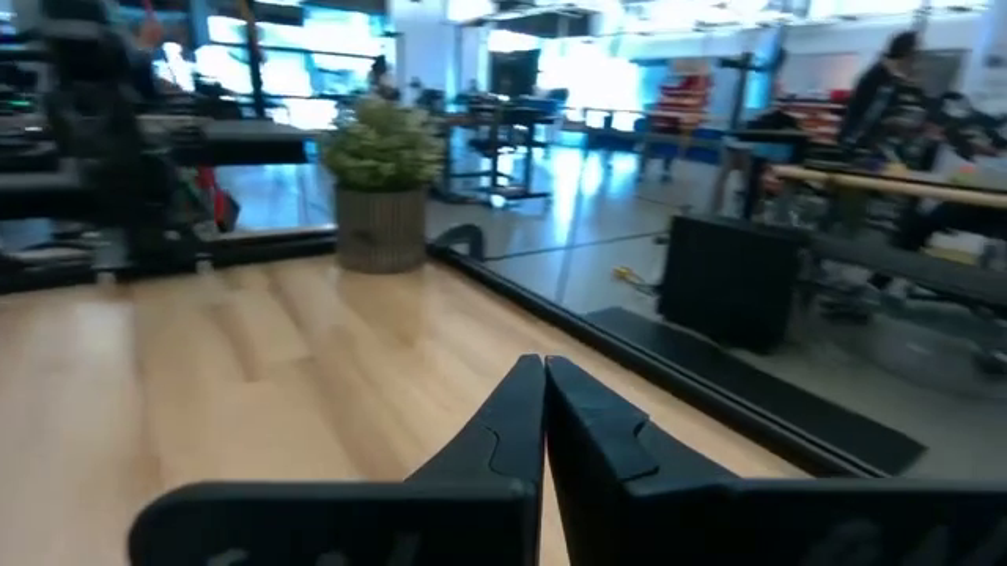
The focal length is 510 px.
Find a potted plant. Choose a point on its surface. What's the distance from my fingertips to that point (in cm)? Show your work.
Where the fingertips would meet: at (550, 373), depth: about 10.9 cm
Potted plant: at (383, 150), depth: about 66.1 cm
Ahead = object depth - fingertip depth = 66.1 - 10.9 = 55.2 cm
Right of the fingertips: about -16.3 cm
Down from the fingertips: about -19.5 cm
Distance = sqrt(ahead^2 + right^2 + down^2) = sqrt(55.2^2 + (-16.3)^2 + (-19.5)^2) = 60.8 cm
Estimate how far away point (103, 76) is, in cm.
49.0
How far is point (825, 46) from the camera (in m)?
3.471
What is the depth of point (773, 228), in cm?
241.8
